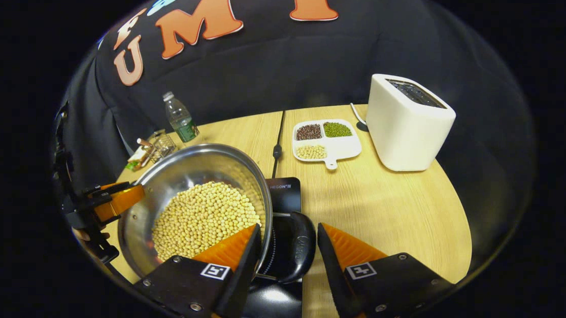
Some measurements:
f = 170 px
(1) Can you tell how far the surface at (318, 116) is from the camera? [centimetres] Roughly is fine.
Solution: 53 cm
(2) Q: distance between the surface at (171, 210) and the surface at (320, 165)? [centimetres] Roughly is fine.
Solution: 31 cm
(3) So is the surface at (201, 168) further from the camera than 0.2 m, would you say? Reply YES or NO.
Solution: YES
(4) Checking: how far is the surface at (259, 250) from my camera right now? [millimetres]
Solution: 112 mm
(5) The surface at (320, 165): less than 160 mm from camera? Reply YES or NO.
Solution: NO
